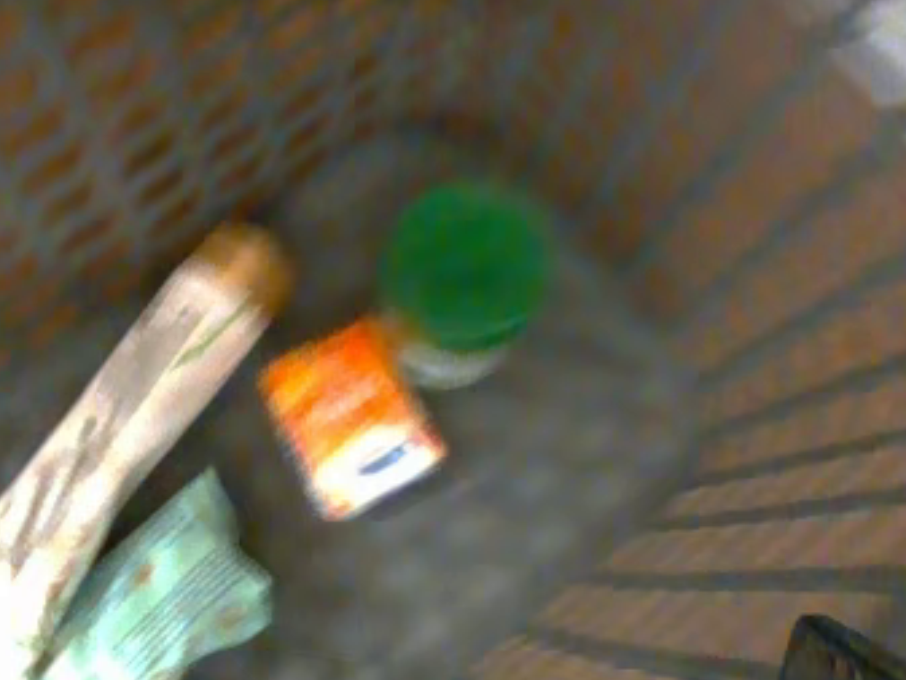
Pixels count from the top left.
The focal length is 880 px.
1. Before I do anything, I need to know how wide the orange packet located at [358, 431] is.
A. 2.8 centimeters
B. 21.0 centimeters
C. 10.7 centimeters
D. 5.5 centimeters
D
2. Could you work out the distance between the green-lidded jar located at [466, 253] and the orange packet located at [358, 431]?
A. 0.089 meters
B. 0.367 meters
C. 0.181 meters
A
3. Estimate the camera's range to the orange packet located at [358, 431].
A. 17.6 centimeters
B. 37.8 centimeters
B
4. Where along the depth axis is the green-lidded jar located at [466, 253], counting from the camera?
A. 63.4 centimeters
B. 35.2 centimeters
B
